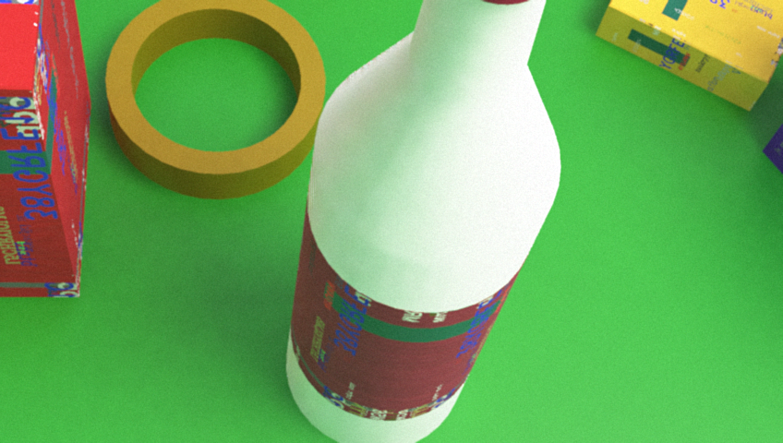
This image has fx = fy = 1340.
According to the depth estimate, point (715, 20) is 65 cm from the camera.
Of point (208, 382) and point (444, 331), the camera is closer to point (444, 331).
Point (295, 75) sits 62 cm from the camera.
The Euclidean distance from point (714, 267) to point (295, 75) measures 21 cm.
